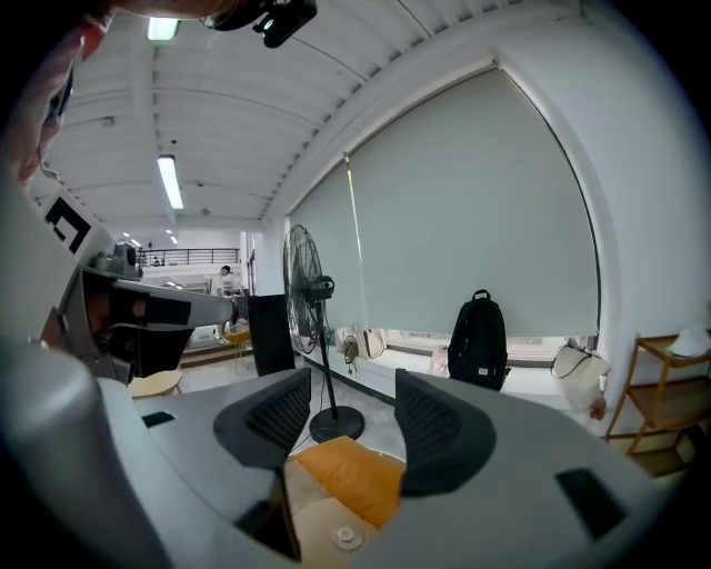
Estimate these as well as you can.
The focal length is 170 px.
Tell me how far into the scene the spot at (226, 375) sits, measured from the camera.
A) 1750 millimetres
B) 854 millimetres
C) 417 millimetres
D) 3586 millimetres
A
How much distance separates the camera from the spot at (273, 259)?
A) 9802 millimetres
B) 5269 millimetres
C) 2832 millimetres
C
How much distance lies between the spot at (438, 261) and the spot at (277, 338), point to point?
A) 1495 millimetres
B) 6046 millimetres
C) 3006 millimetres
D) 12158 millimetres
A
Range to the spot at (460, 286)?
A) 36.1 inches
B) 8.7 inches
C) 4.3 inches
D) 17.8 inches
A
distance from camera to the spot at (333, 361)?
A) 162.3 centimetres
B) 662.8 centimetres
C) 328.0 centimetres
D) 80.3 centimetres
A
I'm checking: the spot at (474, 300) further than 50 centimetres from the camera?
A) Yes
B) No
A
